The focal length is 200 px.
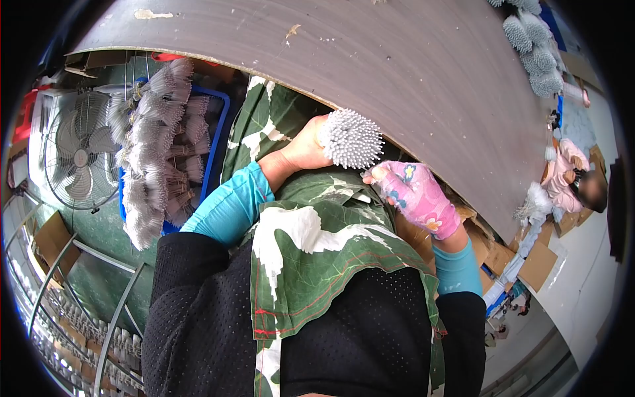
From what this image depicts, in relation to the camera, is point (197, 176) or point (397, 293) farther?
point (197, 176)

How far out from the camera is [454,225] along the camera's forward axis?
206 millimetres

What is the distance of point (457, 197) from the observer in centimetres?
46.9

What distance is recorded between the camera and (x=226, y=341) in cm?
12.3

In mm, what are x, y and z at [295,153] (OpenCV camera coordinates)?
(-27, -83, 289)

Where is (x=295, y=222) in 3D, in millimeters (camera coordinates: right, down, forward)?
(-17, 12, 193)

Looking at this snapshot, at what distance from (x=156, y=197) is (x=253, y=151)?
0.43 metres

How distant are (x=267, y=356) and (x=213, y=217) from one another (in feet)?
0.67

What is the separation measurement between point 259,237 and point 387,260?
0.369 ft

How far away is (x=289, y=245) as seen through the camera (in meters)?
0.18

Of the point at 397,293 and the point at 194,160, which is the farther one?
the point at 194,160

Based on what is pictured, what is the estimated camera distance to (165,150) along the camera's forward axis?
1.516 feet

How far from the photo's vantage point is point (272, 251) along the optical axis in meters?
0.17

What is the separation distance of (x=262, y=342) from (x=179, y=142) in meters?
0.71

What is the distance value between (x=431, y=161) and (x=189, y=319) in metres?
0.40

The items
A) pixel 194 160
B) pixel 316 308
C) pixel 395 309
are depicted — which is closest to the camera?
pixel 316 308

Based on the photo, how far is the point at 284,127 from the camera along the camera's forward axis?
0.31m

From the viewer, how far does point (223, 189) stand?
0.909 ft

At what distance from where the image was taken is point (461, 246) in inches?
8.61

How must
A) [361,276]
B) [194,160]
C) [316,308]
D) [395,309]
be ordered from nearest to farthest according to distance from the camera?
[316,308] < [395,309] < [361,276] < [194,160]

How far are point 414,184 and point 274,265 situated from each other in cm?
17.8

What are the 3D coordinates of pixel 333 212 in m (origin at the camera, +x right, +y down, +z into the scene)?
(0.024, 0.002, 0.250)

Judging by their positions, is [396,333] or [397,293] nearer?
[396,333]
